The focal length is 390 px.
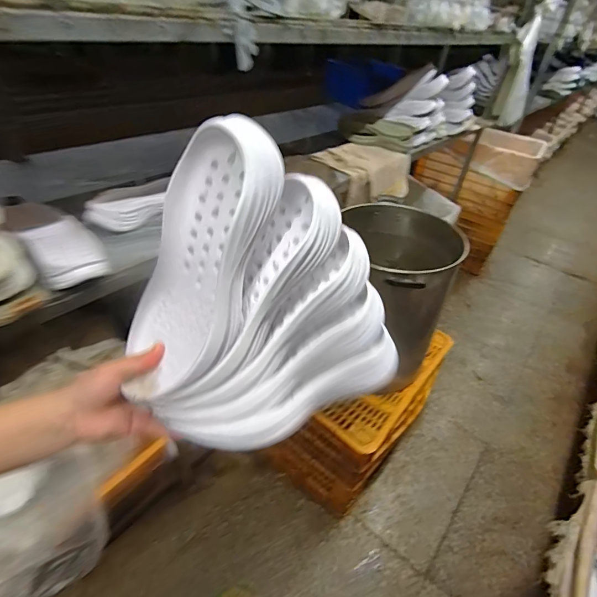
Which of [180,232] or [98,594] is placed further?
[98,594]

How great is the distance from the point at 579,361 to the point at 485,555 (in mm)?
1354

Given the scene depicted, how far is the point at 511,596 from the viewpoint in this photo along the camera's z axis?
3.957 feet

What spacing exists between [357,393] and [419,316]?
78.0cm

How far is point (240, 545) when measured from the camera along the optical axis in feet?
3.983

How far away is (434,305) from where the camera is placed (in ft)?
3.798

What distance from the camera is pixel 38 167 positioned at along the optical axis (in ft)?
3.325

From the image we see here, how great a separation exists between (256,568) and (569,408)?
5.258 ft

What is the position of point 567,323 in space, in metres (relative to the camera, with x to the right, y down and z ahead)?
(1.655, 0.151, 2.373)

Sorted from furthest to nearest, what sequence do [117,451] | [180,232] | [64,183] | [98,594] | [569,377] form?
[569,377]
[98,594]
[64,183]
[117,451]
[180,232]

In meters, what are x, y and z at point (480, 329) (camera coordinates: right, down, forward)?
(1.062, 0.183, 2.260)

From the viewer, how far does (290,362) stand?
39.3 cm

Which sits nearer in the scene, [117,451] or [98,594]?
[117,451]

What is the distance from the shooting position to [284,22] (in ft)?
2.420

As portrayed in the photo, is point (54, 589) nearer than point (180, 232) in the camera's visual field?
No

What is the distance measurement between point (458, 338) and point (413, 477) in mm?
969

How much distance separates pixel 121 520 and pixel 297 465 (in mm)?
578

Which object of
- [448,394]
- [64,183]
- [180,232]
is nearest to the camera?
[180,232]

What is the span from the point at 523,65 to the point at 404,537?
2.063 meters

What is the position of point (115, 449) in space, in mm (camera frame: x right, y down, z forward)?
(-419, 345, 886)

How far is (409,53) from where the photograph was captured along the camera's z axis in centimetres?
245.7

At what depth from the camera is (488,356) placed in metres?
2.076

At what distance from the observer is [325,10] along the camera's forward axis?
788 mm
